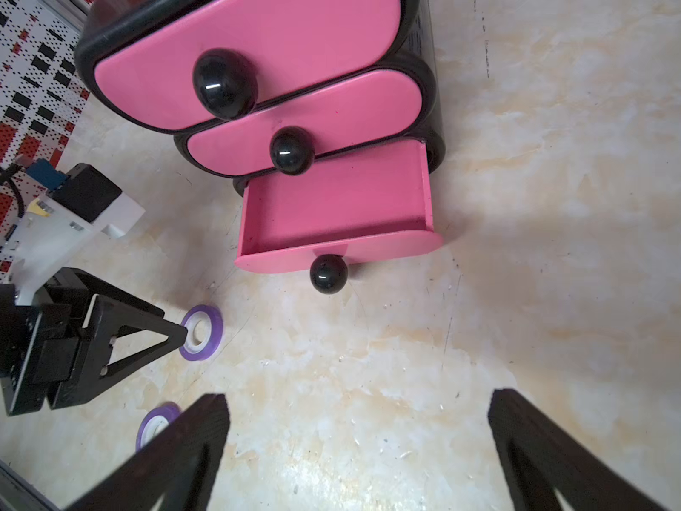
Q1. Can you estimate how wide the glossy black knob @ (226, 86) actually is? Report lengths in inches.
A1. 1.2 in.

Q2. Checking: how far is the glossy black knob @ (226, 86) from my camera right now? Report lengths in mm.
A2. 144 mm.

